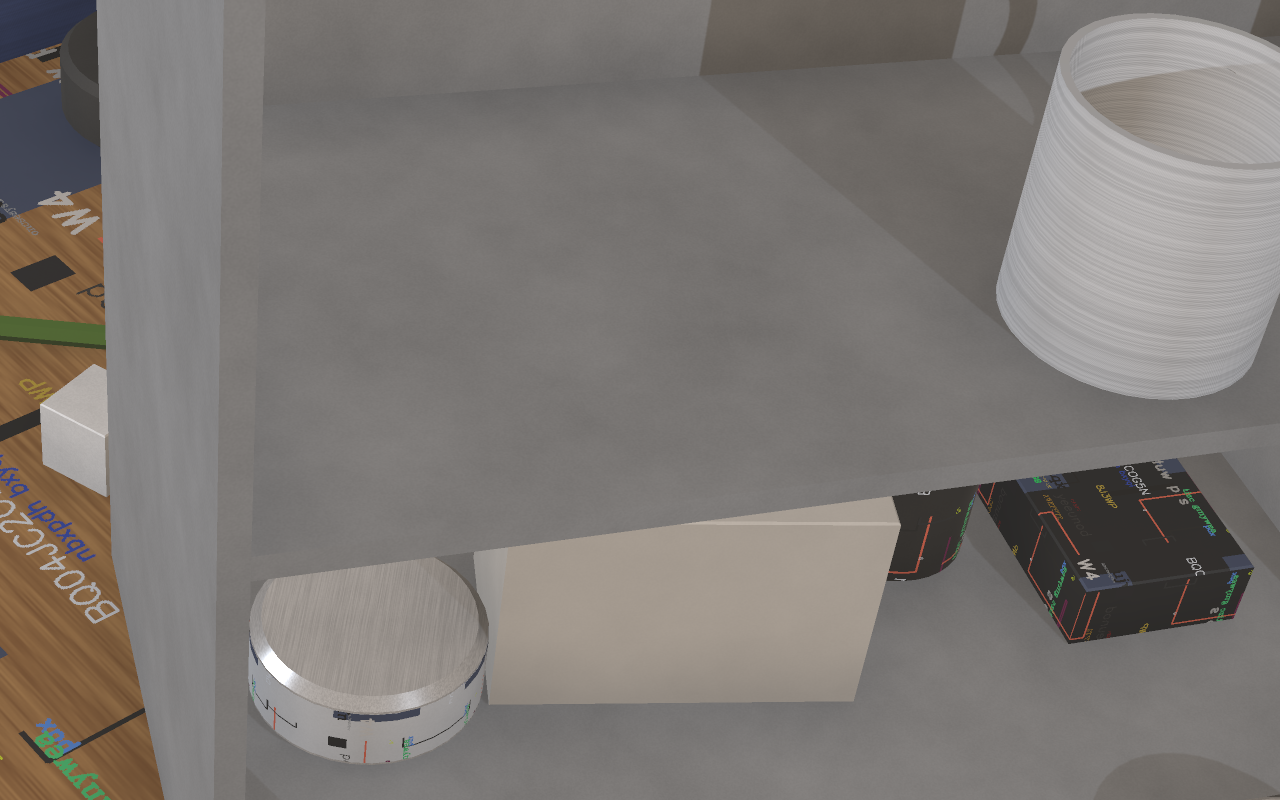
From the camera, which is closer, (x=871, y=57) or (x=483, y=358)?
(x=483, y=358)

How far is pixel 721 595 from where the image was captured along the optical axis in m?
0.825

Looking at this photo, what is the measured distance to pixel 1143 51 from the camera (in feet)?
2.416

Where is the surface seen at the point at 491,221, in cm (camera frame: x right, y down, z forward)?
(-4.8, -5.8, 74.9)

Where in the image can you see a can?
(368, 659)

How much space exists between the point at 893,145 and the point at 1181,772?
0.851 feet

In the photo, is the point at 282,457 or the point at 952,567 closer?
the point at 282,457

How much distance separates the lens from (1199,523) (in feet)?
3.049

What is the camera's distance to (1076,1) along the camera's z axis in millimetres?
866

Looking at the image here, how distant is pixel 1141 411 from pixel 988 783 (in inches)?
7.60

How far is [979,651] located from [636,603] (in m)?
0.157

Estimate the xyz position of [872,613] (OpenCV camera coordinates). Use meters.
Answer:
(0.084, 0.077, 0.841)

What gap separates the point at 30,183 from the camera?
3.515 ft

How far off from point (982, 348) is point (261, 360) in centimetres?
22.4

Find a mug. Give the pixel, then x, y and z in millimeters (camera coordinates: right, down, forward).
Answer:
(1146, 220), at (149, -53, 682)

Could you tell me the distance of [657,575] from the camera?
0.815 meters

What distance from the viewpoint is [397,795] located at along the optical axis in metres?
0.810

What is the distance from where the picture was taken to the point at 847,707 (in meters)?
0.870

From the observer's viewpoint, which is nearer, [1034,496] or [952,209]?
[952,209]
